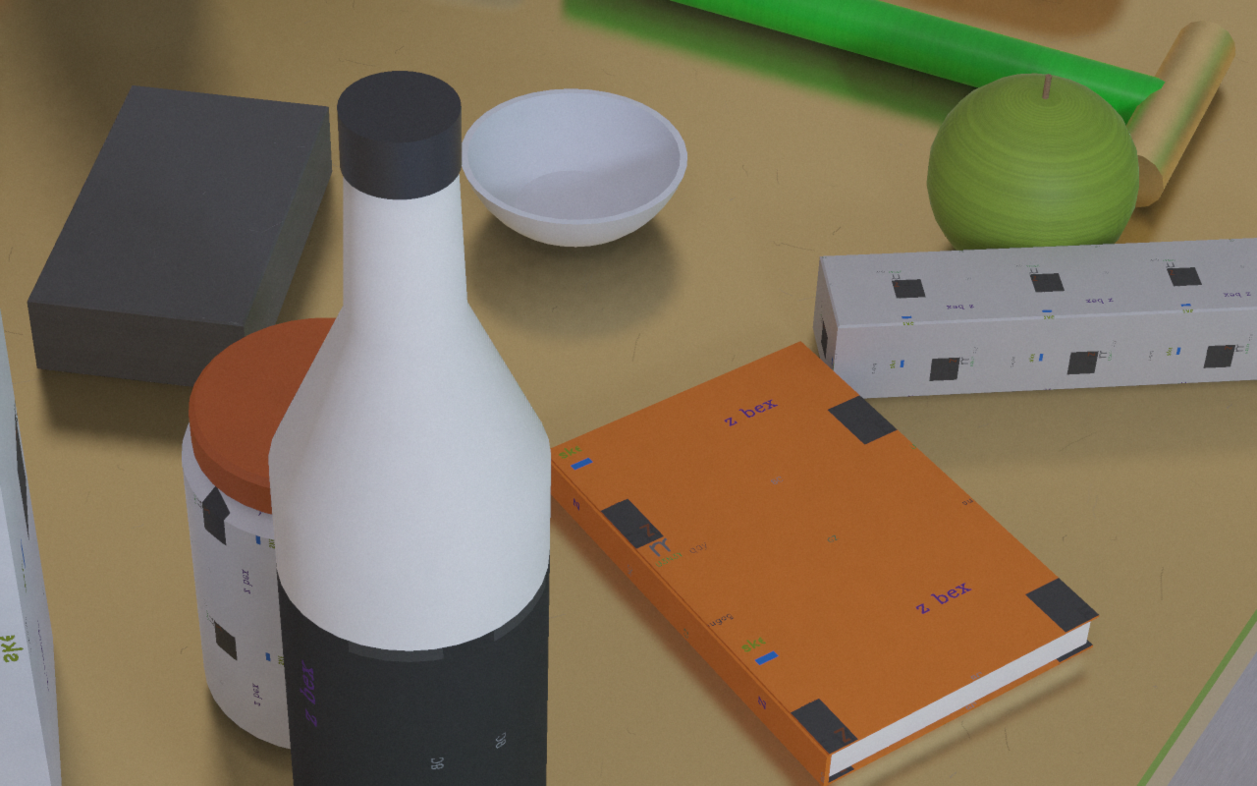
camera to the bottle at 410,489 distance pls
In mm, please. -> roughly 697 mm
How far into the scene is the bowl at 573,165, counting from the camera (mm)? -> roughly 1132 mm
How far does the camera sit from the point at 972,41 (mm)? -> roughly 1177 mm
